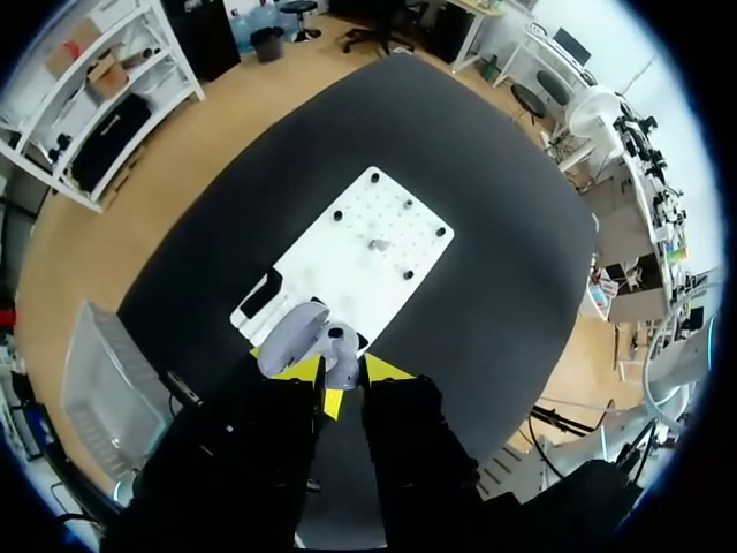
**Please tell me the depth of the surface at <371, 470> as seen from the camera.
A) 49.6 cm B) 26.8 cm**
B)

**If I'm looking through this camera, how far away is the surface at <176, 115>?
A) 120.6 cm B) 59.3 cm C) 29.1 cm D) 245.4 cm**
A)

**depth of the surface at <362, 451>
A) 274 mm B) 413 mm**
A)

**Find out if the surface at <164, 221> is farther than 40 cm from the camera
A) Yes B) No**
A)

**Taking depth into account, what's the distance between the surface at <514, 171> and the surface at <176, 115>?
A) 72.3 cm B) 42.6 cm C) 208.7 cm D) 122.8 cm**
C)

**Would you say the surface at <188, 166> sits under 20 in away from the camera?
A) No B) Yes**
A)

